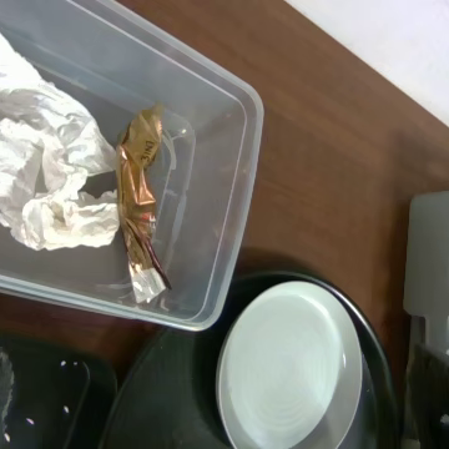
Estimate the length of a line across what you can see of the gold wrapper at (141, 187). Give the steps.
True size ≈ 15.2 cm
Endpoints: (138, 114), (146, 301)
Size in pixels = sqrt((146 - 138)^2 + (301 - 114)^2) = 187 px
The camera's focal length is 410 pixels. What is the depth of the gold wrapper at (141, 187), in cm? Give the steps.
Depth = focal length * true size / size in pixels = 410 * 15.2 / 187 = 33.3 cm
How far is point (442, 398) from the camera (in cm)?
8.2
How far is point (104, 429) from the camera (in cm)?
31.3
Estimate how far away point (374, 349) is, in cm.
47.3
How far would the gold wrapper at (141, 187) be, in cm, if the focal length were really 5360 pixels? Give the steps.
Depth = focal length * true size / size in pixels = 5360 * 15.2 / 187 = 435.7 cm
